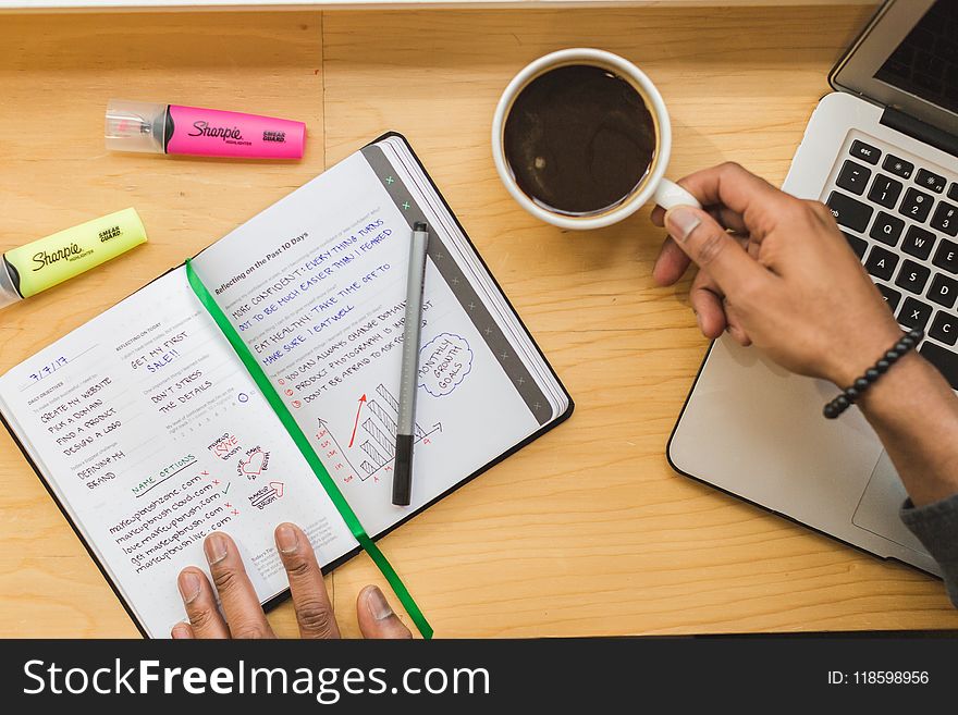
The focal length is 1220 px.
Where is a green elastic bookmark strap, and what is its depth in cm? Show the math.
Pixel: (307, 451)
Endpoints: (186, 261), (431, 637)
Apparent size = sqrt((431 - 186)^2 + (637 - 261)^2) = 449 px
Real size ≈ 26.8 cm
Distance from the camera = focal length * real size / apparent size = 1220 * 26.8 / 449 = 72.8 cm
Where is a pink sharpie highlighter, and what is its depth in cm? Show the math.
Pixel: (200, 132)
Endpoints: (107, 123), (305, 140)
Apparent size = sqrt((305 - 107)^2 + (140 - 123)^2) = 199 px
Real size ≈ 11.8 cm
Distance from the camera = focal length * real size / apparent size = 1220 * 11.8 / 199 = 72.3 cm
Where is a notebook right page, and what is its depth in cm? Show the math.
Pixel: (357, 335)
Endpoints: (275, 205), (471, 472)
Apparent size = sqrt((471 - 275)^2 + (472 - 205)^2) = 331 px
Real size ≈ 19.9 cm
Distance from the camera = focal length * real size / apparent size = 1220 * 19.9 / 331 = 73.3 cm
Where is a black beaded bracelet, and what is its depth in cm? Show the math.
Pixel: (872, 374)
Endpoints: (825, 417), (923, 331)
Apparent size = sqrt((923 - 825)^2 + (417 - 331)^2) = 130 px
Real size ≈ 7.0 cm
Distance from the camera = focal length * real size / apparent size = 1220 * 7.0 / 130 = 65.7 cm
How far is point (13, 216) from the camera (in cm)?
73.2
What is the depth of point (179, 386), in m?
0.734
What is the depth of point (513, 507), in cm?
74.0
